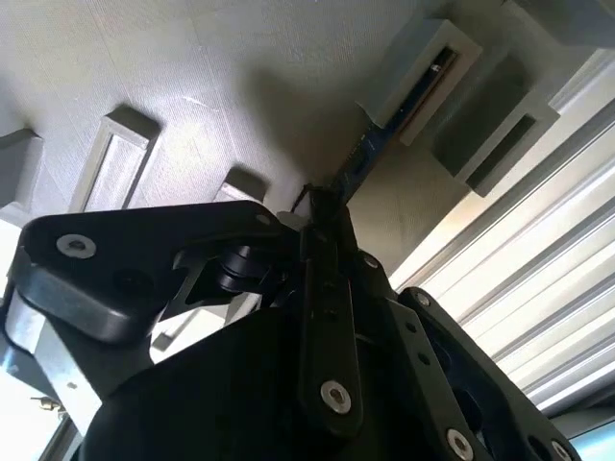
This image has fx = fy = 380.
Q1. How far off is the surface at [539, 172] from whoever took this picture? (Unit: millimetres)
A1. 163

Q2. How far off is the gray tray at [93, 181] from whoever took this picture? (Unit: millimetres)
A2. 145

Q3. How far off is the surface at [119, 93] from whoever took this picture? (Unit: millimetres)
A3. 137

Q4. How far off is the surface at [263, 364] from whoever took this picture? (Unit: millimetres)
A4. 73

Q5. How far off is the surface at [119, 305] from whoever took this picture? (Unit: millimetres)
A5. 67

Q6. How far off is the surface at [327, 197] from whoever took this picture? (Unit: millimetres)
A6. 147

